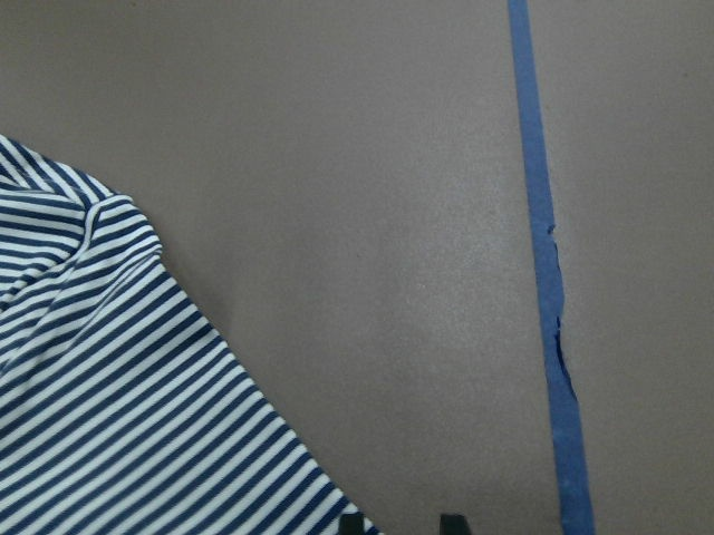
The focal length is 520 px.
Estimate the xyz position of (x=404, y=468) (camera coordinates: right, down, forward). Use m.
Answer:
(0.015, 0.068, 0.173)

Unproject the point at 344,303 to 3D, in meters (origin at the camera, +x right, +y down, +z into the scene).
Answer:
(-0.006, 0.015, 0.203)

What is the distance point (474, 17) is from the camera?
278 mm

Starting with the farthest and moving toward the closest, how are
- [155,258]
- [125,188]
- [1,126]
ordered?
[1,126]
[125,188]
[155,258]

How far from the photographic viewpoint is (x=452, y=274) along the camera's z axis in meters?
0.207

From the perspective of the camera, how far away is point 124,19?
0.291 m

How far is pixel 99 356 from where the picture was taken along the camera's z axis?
0.191 metres

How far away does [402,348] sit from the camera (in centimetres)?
19.3

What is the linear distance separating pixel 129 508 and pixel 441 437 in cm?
10.6

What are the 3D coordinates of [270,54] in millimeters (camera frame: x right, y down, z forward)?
(-46, -112, 272)

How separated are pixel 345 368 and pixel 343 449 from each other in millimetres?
29

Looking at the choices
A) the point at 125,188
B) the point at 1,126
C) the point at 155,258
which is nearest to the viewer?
the point at 155,258

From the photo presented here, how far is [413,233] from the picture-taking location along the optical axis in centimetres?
21.7

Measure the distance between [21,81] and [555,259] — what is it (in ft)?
0.924

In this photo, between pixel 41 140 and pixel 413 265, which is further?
pixel 41 140

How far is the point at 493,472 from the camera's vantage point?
171 millimetres

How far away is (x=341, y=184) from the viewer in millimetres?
230

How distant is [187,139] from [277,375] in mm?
127

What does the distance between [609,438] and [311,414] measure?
102mm

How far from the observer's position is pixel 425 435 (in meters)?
0.178

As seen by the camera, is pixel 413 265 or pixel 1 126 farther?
pixel 1 126

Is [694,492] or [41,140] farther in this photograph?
[41,140]

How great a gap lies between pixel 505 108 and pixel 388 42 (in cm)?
7.4
